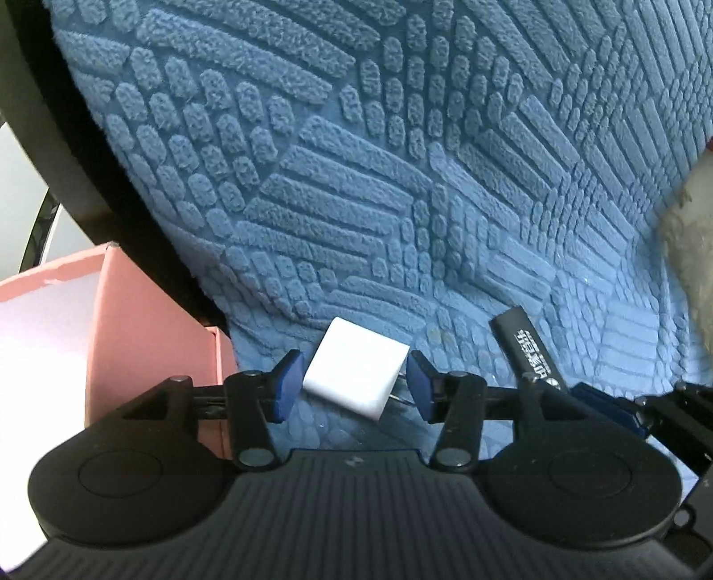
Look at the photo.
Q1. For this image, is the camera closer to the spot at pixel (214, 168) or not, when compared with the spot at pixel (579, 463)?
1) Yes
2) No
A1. 2

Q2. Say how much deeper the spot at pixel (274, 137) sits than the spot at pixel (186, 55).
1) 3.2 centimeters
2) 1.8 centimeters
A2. 1

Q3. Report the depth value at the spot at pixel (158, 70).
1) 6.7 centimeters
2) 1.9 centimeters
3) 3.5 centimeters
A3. 1

